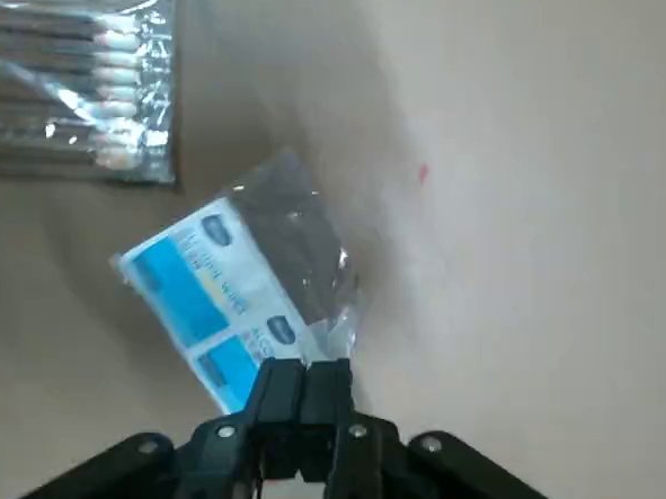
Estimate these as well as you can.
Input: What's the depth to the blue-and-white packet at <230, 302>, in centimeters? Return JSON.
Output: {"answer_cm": 15.7}
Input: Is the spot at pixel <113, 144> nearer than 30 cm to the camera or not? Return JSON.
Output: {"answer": true}
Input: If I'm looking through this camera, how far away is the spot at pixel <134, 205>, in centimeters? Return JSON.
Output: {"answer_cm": 16.8}
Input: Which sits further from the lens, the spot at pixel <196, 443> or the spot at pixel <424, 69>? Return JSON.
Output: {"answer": "spot at pixel <424, 69>"}
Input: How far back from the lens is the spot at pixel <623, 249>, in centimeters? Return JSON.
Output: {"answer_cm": 18.7}
